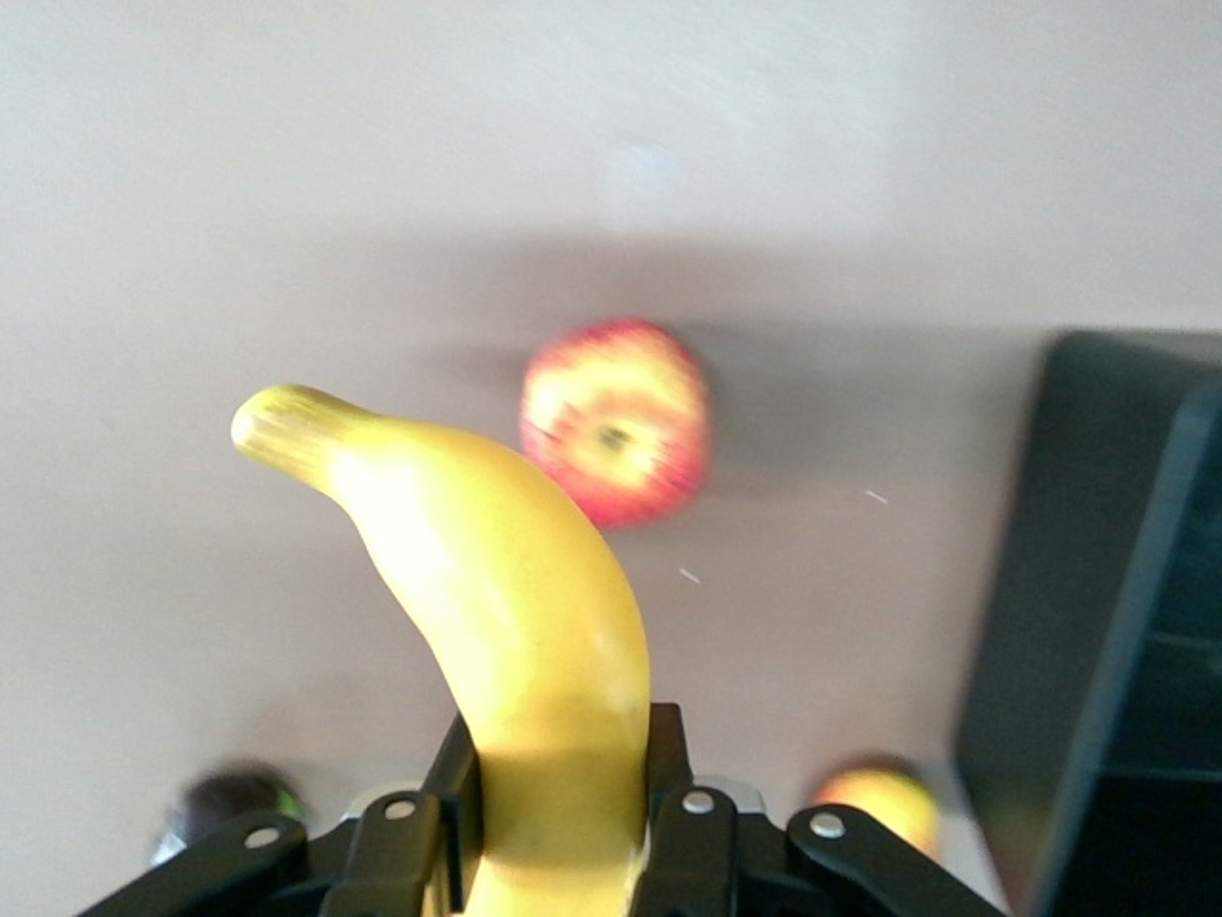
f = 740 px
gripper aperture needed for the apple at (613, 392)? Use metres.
0.065 m
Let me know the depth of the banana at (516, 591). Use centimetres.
13.1 cm
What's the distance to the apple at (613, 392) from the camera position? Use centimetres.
24.8 cm
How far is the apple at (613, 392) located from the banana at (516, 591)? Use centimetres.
12.7 cm
